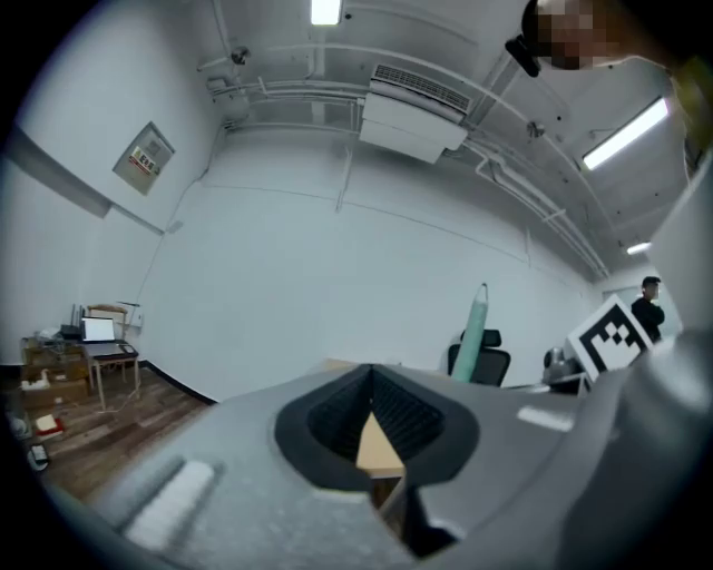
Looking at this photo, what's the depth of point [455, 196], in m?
Around 1.7 m
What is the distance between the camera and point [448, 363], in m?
Around 1.3 m
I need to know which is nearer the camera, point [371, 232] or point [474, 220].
Point [371, 232]
